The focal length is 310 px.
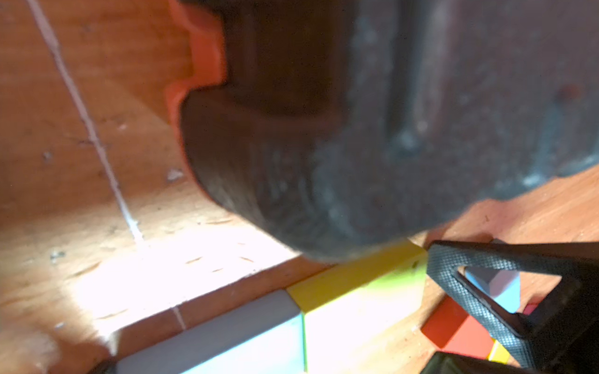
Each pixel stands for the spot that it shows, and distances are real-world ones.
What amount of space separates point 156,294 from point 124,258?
15mm

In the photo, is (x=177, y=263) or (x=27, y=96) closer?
(x=27, y=96)

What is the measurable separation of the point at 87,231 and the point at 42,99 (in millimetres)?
29

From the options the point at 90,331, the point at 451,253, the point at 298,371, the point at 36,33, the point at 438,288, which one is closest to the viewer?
the point at 36,33

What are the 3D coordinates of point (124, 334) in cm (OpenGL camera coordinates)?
(-5.1, -4.0, -8.7)

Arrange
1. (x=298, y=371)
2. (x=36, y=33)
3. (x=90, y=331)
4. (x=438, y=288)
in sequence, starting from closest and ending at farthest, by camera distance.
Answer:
(x=36, y=33) < (x=90, y=331) < (x=298, y=371) < (x=438, y=288)

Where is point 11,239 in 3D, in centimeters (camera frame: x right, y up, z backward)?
(-6.4, -1.1, -6.5)

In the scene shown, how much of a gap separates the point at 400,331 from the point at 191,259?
5.11 inches

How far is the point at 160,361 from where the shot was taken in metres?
0.09

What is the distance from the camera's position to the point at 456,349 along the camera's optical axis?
0.18 metres

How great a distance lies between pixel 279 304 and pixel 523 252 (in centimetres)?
12.0

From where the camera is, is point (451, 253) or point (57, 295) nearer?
point (57, 295)

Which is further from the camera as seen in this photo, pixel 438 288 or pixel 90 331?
pixel 438 288

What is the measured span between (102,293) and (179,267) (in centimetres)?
2.1

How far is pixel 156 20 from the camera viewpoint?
0.224ft

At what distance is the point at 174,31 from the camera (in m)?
0.07

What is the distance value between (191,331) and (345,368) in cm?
9.1

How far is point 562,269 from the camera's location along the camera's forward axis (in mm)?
152

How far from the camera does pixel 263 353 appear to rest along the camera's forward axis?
3.93 inches

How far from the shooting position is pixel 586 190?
0.816 feet

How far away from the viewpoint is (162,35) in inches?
2.74

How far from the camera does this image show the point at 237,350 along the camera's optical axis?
94mm

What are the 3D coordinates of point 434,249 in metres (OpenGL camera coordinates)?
(0.066, -0.029, -0.160)
